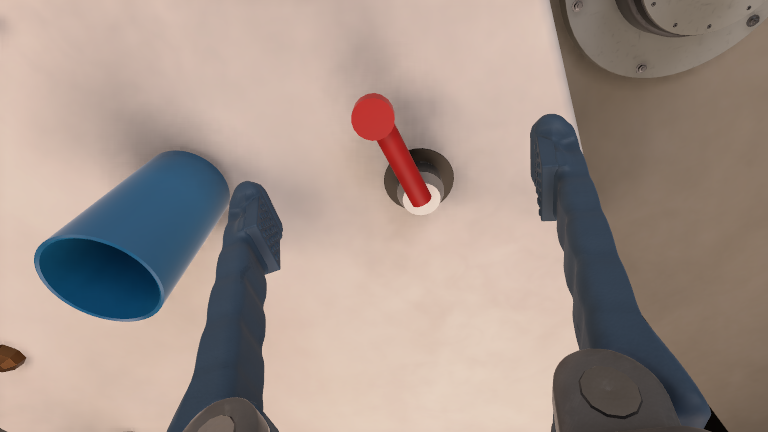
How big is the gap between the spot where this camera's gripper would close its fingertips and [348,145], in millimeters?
110

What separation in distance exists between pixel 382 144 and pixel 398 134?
0.041 ft

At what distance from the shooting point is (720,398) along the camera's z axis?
1836 mm

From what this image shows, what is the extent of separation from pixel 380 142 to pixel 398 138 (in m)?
0.012

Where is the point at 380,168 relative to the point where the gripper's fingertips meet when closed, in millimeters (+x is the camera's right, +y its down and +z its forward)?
(-9, -19, 109)

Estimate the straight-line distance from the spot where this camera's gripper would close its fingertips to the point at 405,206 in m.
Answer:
0.096

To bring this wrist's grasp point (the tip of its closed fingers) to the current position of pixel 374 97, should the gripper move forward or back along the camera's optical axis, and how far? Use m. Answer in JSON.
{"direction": "forward", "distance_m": 0.032}

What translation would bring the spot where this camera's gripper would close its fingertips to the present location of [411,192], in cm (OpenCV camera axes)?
(1.4, 0.2, 7.8)

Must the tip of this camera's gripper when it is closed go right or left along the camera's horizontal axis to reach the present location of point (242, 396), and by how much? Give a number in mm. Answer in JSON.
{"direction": "left", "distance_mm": 41}

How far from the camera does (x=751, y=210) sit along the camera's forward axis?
1.197 m

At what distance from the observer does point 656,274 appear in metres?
1.362

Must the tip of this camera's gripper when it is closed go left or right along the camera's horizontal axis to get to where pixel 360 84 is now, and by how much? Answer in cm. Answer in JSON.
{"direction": "left", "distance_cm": 2.2}

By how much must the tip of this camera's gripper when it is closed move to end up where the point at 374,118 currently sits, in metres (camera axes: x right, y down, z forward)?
(-0.011, -0.039, 0.037)

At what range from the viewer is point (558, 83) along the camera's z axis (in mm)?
248

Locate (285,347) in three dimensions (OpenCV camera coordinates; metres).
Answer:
(-0.113, 0.151, 0.414)

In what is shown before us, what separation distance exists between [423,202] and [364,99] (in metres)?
0.086

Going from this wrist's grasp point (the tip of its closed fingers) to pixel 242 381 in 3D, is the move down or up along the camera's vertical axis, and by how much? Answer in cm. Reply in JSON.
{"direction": "down", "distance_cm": 6.2}

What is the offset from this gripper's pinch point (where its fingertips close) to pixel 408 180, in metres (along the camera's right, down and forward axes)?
(0.011, -0.006, 0.072)

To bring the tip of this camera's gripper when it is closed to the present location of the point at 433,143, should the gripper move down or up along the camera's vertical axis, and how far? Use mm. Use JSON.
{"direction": "up", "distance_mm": 36}

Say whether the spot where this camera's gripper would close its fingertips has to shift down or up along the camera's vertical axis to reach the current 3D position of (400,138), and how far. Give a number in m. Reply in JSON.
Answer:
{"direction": "up", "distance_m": 0.032}
